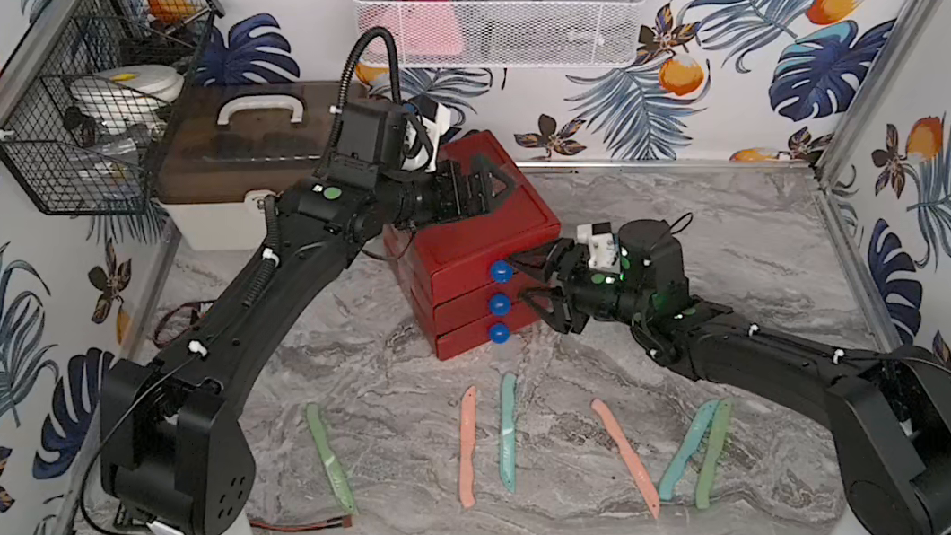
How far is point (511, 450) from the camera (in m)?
0.899
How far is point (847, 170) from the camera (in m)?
1.222
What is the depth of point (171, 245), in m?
1.185
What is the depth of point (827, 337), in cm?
101.3
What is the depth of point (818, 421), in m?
0.545
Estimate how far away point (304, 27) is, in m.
1.049
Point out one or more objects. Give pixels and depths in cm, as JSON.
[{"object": "red black cable", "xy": [344, 521], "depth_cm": 84.5}, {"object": "black wire basket", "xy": [84, 120], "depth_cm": 84.0}, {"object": "white item in basket", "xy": [130, 100], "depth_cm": 81.7}]
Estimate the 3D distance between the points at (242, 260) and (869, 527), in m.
0.925
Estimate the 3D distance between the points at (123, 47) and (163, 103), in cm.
20.6
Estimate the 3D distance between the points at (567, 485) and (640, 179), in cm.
58.5
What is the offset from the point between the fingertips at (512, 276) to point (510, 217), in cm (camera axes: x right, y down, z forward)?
-0.2, -7.6, 0.1
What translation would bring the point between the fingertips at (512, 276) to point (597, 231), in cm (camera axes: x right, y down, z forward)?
11.3, -5.9, 1.0
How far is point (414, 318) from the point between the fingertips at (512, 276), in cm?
22.1
